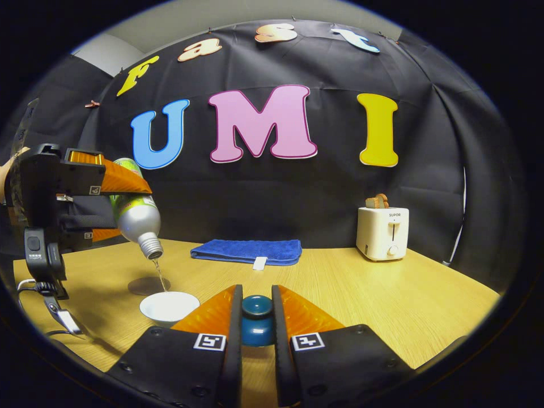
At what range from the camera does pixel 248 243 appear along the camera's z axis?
689 mm

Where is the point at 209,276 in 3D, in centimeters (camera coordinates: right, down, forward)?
(-15.7, 21.3, 41.4)

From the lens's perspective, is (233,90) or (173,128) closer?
(233,90)

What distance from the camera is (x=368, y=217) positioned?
19.26 inches

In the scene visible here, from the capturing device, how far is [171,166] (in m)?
0.698

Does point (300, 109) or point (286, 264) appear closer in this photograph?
point (286, 264)

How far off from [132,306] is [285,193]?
0.594 metres

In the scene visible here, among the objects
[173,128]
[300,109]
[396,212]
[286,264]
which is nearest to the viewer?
[396,212]

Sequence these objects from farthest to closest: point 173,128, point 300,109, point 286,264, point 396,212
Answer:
1. point 173,128
2. point 300,109
3. point 286,264
4. point 396,212

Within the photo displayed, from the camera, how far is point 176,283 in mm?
353

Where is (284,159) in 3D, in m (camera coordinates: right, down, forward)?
(0.047, -0.177, 0.620)

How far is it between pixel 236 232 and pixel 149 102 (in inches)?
34.77

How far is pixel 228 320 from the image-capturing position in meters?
0.083

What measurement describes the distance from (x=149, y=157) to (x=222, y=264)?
0.656 meters

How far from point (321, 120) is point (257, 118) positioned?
0.227 metres

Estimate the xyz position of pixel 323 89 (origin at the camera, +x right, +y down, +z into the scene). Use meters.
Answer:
(0.199, -0.474, 0.526)

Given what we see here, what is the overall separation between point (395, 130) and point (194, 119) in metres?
0.787

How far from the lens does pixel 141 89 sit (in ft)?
2.083

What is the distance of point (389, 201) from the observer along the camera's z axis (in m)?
0.564

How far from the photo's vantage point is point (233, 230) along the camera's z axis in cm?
72.0

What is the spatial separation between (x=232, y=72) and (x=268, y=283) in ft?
2.897

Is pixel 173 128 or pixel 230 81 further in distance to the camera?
pixel 173 128

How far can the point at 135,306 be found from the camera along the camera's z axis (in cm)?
21.2
